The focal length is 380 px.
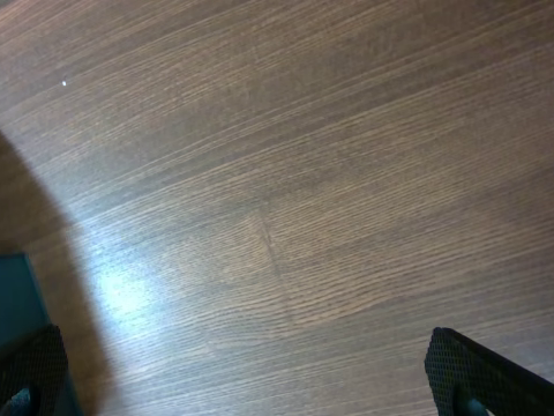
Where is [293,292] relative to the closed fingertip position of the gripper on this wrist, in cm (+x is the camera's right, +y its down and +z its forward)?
(2.0, 3.2, 20.2)

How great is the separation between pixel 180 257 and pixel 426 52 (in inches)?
9.80

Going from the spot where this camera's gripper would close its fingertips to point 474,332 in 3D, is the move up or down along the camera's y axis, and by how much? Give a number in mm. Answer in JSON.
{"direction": "down", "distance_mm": 54}

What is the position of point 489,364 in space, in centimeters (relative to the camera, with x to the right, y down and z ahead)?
(4.1, 3.0, 7.5)

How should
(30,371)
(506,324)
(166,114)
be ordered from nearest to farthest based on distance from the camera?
(30,371), (506,324), (166,114)

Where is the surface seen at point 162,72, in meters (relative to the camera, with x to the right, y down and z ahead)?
(-0.100, -0.118, 0.317)

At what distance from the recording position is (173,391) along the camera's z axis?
0.310m

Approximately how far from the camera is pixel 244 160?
0.305 m

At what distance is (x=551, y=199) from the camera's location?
270mm

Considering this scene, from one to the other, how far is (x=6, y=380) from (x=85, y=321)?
0.291 meters

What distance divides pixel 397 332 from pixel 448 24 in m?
0.229

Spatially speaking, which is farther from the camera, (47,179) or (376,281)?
(47,179)

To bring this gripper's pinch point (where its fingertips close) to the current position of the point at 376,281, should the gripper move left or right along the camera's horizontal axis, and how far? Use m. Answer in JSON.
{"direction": "right", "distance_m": 0.082}

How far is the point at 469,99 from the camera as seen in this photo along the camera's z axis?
11.01 inches

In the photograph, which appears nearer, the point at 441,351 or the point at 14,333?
the point at 441,351

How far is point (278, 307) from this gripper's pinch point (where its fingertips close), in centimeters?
20.8

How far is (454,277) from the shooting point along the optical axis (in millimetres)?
279

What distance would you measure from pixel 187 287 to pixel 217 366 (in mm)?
70

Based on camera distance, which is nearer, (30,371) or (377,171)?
(30,371)

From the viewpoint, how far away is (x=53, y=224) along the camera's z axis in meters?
0.331

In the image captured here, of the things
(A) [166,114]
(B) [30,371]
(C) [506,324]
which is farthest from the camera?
(A) [166,114]

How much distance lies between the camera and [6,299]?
29.7 centimetres

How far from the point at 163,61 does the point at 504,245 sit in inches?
11.93

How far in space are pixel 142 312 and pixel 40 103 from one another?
8.63 inches

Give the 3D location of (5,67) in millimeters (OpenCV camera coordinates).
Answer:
(-267, -138, 344)

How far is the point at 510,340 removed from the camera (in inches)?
10.73

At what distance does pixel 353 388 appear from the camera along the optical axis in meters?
0.288
